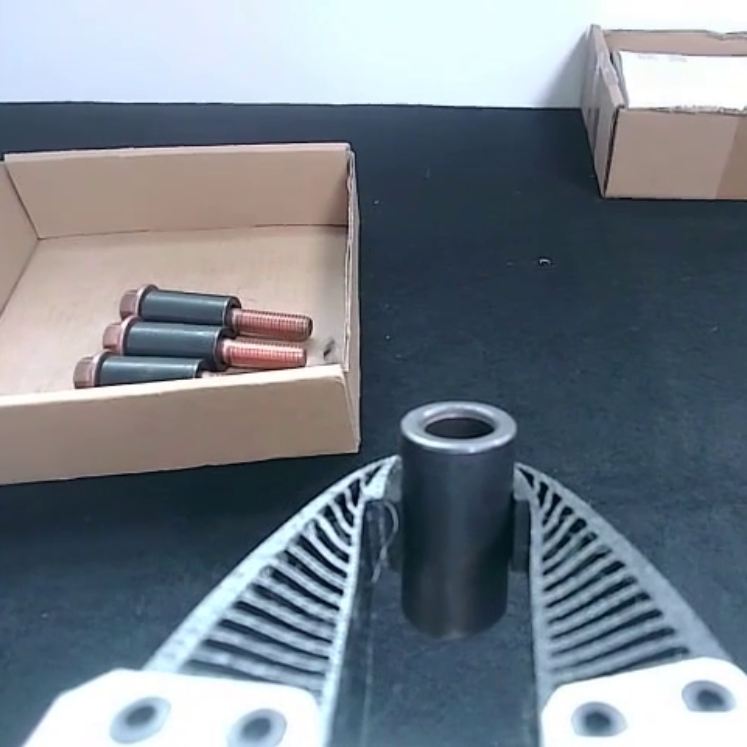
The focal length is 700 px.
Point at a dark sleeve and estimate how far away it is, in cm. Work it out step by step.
Location: (455, 531)
Endpoints: (463, 402), (463, 637)
Span in the image = 637 − 402 = 235 px
Real span ≈ 4.1 cm
Depth = focal length × real span ÷ span in the image = 700 × 4.1 ÷ 235 = 12.2 cm
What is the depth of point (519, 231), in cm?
37.0
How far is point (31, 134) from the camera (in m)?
0.437
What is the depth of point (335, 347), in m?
0.306
